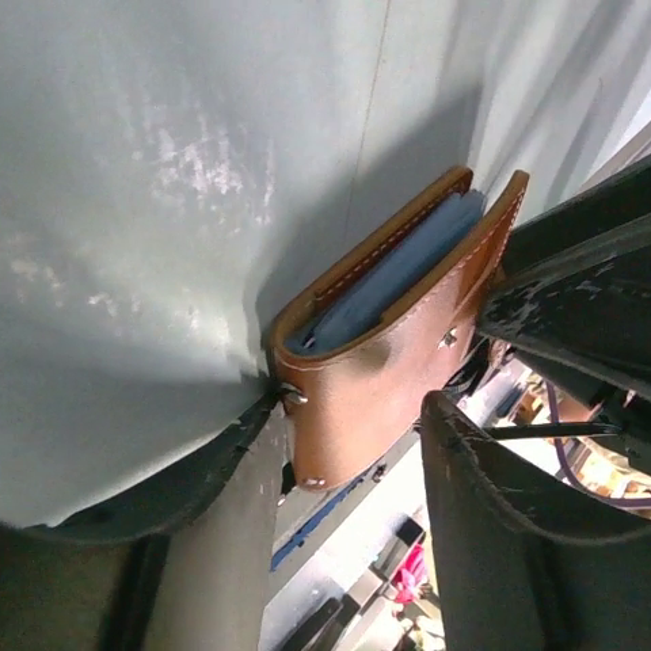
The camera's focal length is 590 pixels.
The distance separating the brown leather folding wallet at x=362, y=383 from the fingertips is 11mm.
